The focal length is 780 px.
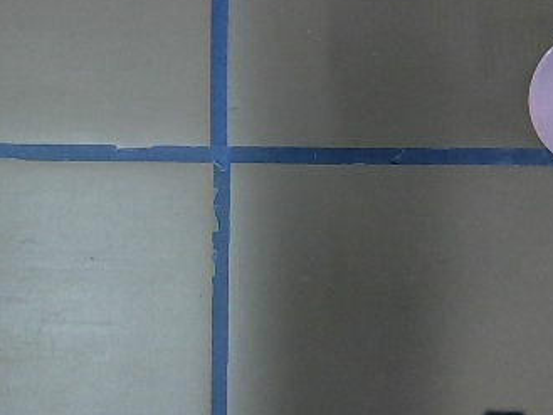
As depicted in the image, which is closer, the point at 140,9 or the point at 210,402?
the point at 140,9

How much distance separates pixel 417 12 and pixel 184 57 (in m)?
0.138

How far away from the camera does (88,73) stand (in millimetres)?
454

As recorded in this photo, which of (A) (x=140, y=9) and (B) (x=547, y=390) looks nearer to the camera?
(A) (x=140, y=9)

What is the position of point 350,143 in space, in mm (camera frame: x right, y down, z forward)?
(43, -38, 467)

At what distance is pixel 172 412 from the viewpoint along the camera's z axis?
1.596 feet

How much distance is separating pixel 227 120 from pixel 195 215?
61 millimetres

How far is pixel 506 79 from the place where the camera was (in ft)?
1.525

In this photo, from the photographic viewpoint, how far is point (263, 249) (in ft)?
1.555

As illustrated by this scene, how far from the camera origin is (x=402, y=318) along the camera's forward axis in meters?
0.484

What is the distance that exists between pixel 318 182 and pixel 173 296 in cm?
11.2

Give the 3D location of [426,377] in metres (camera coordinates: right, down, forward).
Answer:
(0.088, 0.101, 0.490)

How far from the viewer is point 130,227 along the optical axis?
1.538ft

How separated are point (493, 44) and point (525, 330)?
169mm

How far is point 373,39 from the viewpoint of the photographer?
458mm

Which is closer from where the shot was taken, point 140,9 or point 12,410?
point 140,9

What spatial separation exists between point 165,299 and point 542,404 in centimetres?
23.2

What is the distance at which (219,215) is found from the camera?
1.542 feet

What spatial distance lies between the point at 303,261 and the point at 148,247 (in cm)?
9.3

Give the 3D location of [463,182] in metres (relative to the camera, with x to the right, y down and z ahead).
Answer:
(0.108, -0.015, 0.473)

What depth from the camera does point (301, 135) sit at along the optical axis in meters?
0.465
